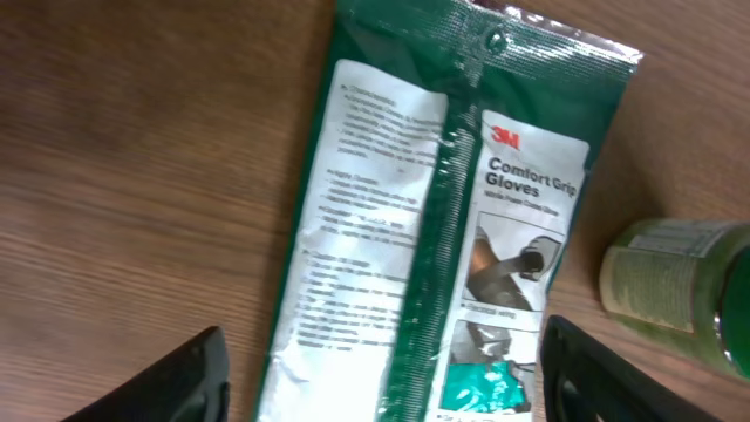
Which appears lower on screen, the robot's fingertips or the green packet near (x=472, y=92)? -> the robot's fingertips
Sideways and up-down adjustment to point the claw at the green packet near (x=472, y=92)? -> right 4.4 cm / up 4.5 cm
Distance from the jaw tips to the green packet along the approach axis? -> about 10.8 cm
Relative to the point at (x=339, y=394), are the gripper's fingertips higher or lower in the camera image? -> higher
